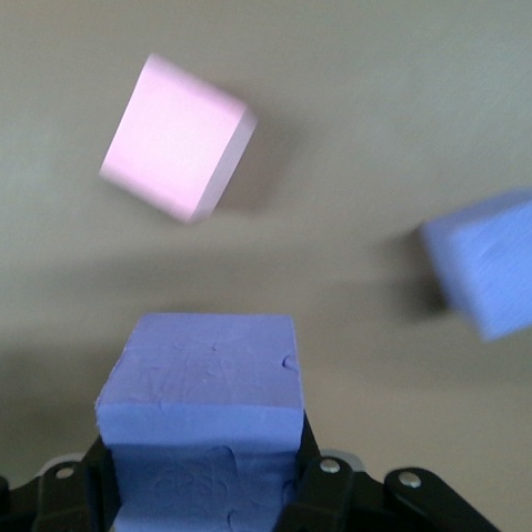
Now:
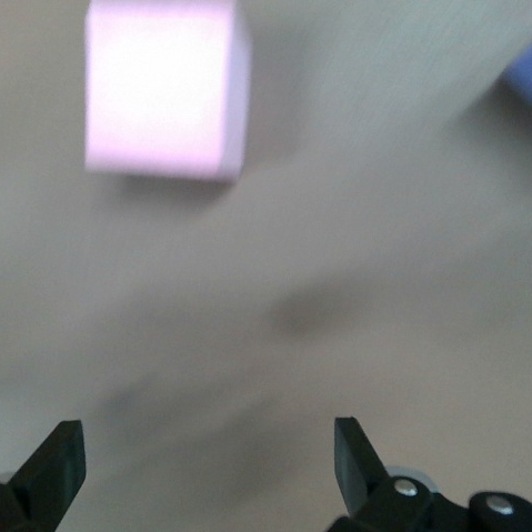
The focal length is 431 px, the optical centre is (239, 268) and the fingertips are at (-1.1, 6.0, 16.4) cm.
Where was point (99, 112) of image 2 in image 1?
[123, 138]
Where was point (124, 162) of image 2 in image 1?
[127, 181]
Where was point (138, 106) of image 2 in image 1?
[153, 147]
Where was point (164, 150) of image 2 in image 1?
[160, 184]
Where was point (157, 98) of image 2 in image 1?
[168, 148]
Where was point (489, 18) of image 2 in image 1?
[425, 184]
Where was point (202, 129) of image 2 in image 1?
[192, 181]
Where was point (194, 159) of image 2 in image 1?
[179, 199]
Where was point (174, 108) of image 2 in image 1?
[178, 160]
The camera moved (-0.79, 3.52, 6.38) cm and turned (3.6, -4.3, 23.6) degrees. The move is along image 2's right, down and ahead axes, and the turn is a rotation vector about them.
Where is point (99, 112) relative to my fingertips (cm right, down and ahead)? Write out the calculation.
In image 1: (123, 138)
Lens distortion: small
With the camera's turn undone = (123, 138) rotated by (-3.6, 4.3, -23.6) degrees = (122, 217)
Shift in y = 217 − 112 = 105 px
Pixels from centre = 217 − 268 = -51 px
Depth = (focal length × move down − pixels from centre × move ahead) ÷ shift = (431 × 3.52 − (-51) × 6.38) ÷ 105 = (1517.12 − (-325.38)) ÷ 105 = 1842.5 ÷ 105 = 17.5 cm
Right of the camera = (x − centre x) × depth ÷ focal length = (99 − 239) × 17.5 ÷ 431 = -5.7 cm
Down from the camera = (y − centre y) × depth ÷ focal length = (112 − 268) × 17.5 ÷ 431 = -6.3 cm
From the fingertips = (right, down, depth) − fingertips = (-5.7, -6.3, 17.5) − (-1.1, 6.0, 16.4) = (-4.6, -12.3, 1.1) cm
Would closing now pinch that exact spot? no
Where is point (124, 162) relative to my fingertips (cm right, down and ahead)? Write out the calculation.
In image 1: (127, 181)
Lens distortion: small
With the camera's turn undone = (127, 181) rotated by (-3.6, 4.3, -23.6) degrees = (142, 254)
Shift in y = 254 − 162 = 92 px
Pixels from centre = 254 − 268 = -14 px
Depth = (focal length × move down − pixels from centre × move ahead) ÷ shift = (431 × 3.52 − (-14) × 6.38) ÷ 92 = (1517.12 − (-89.32)) ÷ 92 = 1606.44 ÷ 92 = 17.5 cm
Right of the camera = (x − centre x) × depth ÷ focal length = (124 − 239) × 17.5 ÷ 431 = -4.7 cm
Down from the camera = (y − centre y) × depth ÷ focal length = (162 − 268) × 17.5 ÷ 431 = -4.3 cm
From the fingertips = (right, down, depth) − fingertips = (-4.7, -4.3, 17.5) − (-1.1, 6.0, 16.4) = (-3.6, -10.3, 1.1) cm
Would closing now pinch that exact spot? no
